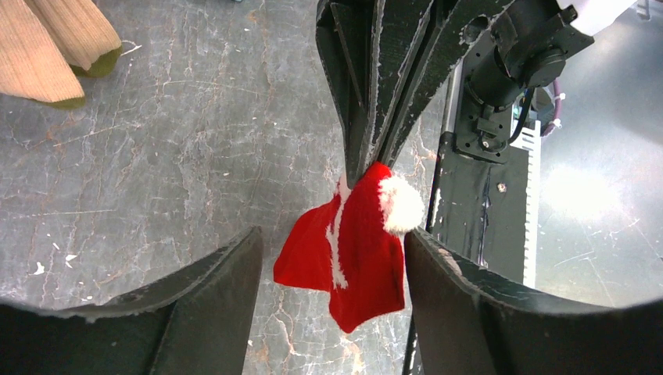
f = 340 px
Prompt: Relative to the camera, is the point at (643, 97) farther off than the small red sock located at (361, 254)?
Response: Yep.

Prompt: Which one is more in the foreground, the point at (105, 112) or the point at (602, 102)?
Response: point at (105, 112)

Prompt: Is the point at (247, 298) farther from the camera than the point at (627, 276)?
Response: Nope.

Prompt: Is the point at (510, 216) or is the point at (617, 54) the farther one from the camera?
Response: point at (617, 54)

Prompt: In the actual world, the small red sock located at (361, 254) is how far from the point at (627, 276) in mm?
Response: 427

